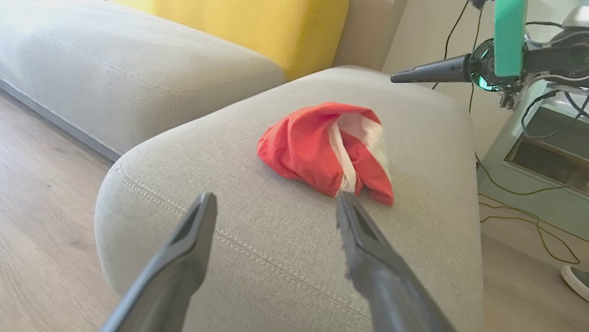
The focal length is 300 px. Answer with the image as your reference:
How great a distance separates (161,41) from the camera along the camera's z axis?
856 millimetres

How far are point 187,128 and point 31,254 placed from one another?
1.528 feet

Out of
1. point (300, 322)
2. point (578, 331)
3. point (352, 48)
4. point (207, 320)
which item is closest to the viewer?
point (300, 322)

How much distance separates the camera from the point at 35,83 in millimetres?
859

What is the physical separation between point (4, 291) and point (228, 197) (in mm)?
530

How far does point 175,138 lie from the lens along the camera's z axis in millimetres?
469

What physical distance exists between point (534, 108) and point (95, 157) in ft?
5.097

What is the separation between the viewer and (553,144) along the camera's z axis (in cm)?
117.3

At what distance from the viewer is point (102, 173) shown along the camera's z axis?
2.835ft

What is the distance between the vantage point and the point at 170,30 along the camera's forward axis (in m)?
0.996

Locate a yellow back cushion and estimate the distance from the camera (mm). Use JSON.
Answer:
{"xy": [237, 1], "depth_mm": 1106}

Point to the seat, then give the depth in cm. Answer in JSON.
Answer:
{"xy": [200, 156], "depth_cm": 43.6}

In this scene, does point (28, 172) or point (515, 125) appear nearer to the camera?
point (28, 172)

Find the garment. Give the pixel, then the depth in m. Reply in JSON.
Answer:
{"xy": [317, 149], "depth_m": 0.378}

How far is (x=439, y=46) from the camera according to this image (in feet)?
4.154

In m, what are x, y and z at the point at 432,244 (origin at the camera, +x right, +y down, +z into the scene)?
(0.171, 0.098, 0.381)

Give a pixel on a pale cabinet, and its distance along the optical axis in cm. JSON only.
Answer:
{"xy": [550, 196], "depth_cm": 120.1}

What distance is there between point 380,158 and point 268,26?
87.4 centimetres

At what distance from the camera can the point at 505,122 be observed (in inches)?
50.17

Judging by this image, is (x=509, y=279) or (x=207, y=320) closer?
(x=207, y=320)

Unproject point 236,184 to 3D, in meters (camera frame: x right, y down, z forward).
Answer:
(-0.077, 0.025, 0.400)
